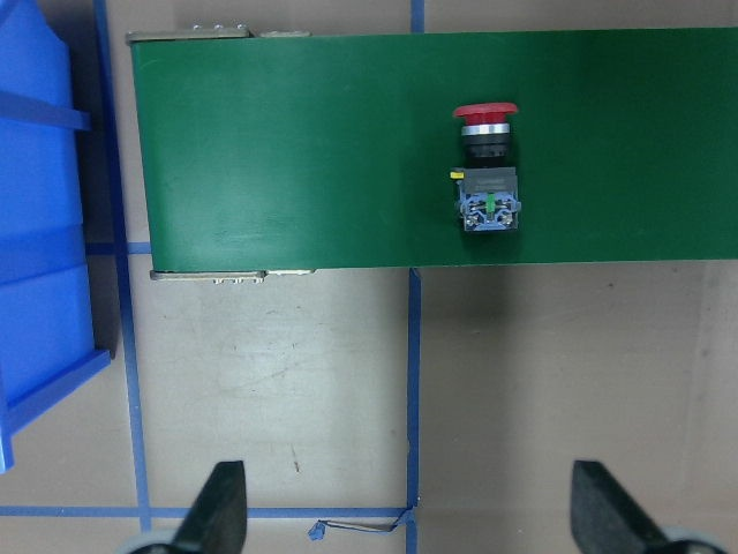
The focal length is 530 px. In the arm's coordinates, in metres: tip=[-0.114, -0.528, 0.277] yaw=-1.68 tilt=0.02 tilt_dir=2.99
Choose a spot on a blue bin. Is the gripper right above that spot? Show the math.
Blue bin: pixel (50, 357)
Going straight down, the gripper lands at: (389, 302)
Offset right in the image ≈ -0.245 m
Offset up in the image ≈ -0.023 m
Image right, in the arm's axes = (cos(yaw), sin(yaw)) = (cos(-1.68), sin(-1.68)) = (-0.109, -0.994)
Image up, in the arm's axes = (-sin(yaw), cos(yaw)) = (0.994, -0.109)
Move = offset right × image right + offset up × image up = -0.245 × (-0.109, -0.994) + (-0.023) × (0.994, -0.109) = (0.004, 0.246) m
Goal = tip + move = (-0.114, -0.528) + (0.004, 0.246) = (-0.110, -0.282) m
Length of the move = √(0.004² + 0.246²) = 0.246 m
Lined up (within 0.02 m)? 0.246 ≥ 0.02, so no
